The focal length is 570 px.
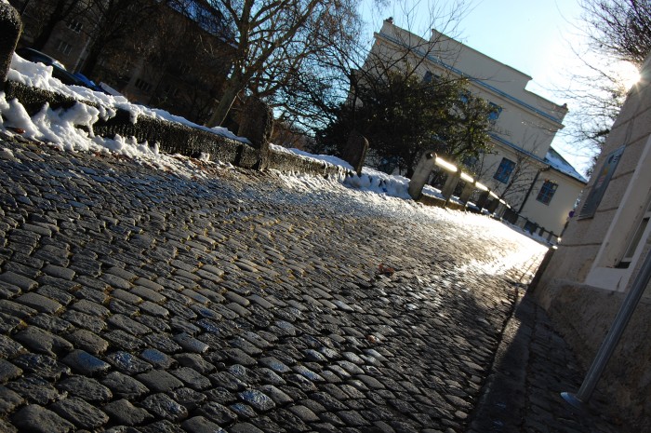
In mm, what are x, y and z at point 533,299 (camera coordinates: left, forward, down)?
(-2851, 7805, 1135)

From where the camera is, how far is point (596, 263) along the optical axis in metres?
5.95

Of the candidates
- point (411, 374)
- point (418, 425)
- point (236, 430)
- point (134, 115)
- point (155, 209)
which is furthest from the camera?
point (134, 115)

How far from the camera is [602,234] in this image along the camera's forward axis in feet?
20.6

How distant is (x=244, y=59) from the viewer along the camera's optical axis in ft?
64.5

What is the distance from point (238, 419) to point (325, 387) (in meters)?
0.65

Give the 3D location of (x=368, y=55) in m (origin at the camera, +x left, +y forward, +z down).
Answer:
(-1.42, 18.62, -5.27)

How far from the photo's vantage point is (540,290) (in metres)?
7.89

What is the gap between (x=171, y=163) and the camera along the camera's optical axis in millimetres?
6723

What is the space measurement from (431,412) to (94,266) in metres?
1.96

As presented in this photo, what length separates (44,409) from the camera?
1.79 m

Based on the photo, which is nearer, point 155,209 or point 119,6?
point 155,209

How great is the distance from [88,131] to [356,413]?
183 inches

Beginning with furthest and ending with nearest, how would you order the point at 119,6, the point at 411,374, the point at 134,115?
the point at 119,6
the point at 134,115
the point at 411,374

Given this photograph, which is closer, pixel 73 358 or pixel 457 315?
pixel 73 358

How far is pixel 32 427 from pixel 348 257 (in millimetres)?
4269

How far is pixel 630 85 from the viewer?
8188mm

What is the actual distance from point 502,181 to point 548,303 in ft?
135

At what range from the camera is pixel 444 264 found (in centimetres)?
762

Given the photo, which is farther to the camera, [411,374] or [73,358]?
[411,374]

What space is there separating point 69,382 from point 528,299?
6.75 meters

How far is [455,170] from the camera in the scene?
17.7 metres

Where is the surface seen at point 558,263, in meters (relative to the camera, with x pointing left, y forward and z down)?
(-3.14, 7.68, 0.63)
